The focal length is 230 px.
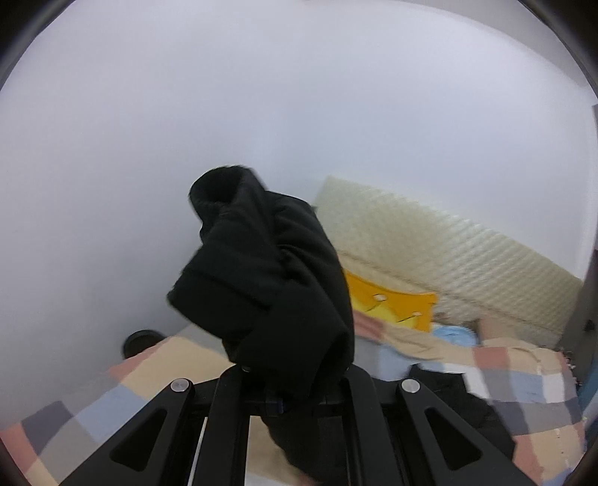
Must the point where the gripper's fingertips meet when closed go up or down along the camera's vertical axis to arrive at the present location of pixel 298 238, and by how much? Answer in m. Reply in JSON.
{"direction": "up", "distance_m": 0.043}

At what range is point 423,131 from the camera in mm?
872

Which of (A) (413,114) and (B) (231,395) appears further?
(A) (413,114)

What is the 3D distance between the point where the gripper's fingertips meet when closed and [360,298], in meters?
0.795

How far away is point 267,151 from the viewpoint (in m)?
1.269

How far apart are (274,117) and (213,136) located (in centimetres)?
48.3

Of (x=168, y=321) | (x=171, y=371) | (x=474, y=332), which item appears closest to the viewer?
(x=171, y=371)

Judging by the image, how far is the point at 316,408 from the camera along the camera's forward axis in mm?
68

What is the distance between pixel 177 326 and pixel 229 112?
1.131 m

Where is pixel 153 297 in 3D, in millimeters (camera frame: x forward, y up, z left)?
(913, -174, 669)

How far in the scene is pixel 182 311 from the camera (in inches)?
2.68

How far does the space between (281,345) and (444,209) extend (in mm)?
1160

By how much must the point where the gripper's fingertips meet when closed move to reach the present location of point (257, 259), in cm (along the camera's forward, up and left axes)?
(-6.0, 3.5, 1.2)

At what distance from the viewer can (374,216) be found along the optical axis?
102.3 centimetres

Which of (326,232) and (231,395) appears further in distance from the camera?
(326,232)

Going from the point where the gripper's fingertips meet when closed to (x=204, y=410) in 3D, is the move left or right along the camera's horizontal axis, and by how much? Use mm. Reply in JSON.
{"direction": "left", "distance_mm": 32}

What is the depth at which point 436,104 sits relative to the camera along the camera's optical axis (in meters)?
0.790

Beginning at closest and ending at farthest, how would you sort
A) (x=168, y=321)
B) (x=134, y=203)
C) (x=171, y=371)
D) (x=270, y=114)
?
(x=171, y=371) → (x=134, y=203) → (x=168, y=321) → (x=270, y=114)

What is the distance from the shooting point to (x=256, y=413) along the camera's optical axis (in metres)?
0.068

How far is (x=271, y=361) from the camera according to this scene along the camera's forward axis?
0.067 meters

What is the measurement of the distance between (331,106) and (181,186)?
875mm

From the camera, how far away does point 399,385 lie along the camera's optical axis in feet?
0.216

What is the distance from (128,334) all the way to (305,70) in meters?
1.697

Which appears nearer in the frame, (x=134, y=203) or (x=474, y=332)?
(x=134, y=203)

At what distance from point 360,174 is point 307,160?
307mm

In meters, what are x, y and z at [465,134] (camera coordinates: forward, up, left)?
(0.767, 0.622, -0.832)

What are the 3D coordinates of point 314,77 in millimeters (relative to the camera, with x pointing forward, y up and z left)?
(1010, 1054, -105)
